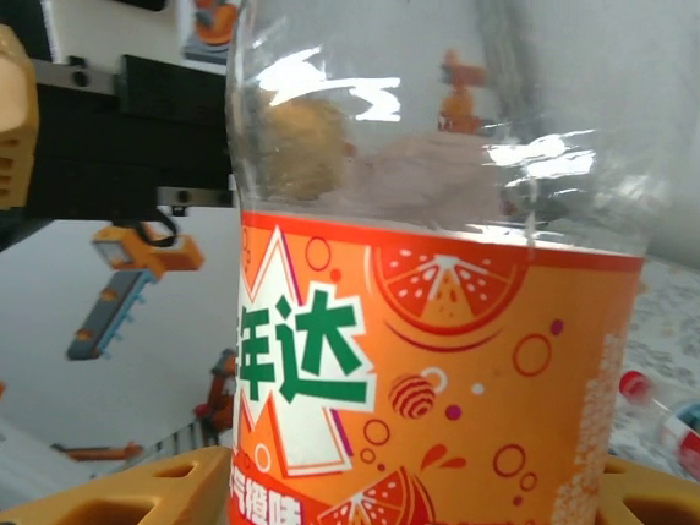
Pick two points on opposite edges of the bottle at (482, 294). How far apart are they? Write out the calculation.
True span ≈ 5.0 cm
Endpoints: (241, 283), (632, 302)
Apparent span = sqrt((632 - 241)^2 + (302 - 283)^2) = 391 px
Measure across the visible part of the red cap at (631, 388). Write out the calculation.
True span ≈ 3.2 cm
Endpoints: (624, 396), (645, 376)
Apparent span = sqrt((645 - 624)^2 + (396 - 376)^2) = 29 px
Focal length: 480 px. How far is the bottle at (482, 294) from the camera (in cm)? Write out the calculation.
Depth = focal length * true span / apparent span = 480 * 5.0 / 391 = 6.1 cm
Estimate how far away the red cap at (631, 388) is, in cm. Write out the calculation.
Depth = focal length * true span / apparent span = 480 * 3.2 / 29 = 53.0 cm
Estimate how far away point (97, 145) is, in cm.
19.7
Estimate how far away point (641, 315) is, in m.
0.651
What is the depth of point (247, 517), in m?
0.061
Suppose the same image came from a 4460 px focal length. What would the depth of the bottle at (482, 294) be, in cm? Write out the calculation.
Depth = focal length * true span / apparent span = 4460 * 5.0 / 391 = 57.0 cm
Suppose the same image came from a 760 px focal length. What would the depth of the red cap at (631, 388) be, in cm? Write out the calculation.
Depth = focal length * true span / apparent span = 760 * 3.2 / 29 = 83.9 cm
